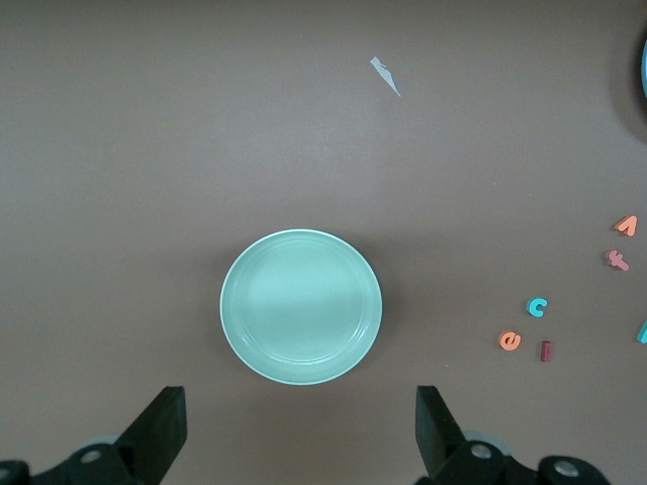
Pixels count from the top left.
1. Is it more than 0.9 meters from the camera to the green plate at 301,306?
No.
2. The spot at 5,314 is how far from the camera? (in metres) Digits only.
0.497
3. Report the depth value at the spot at 536,92. (in metres) Digits only.
0.468
4. Tell me the distance from the camera to the spot at 82,437. (in metres) Digits only.
0.526
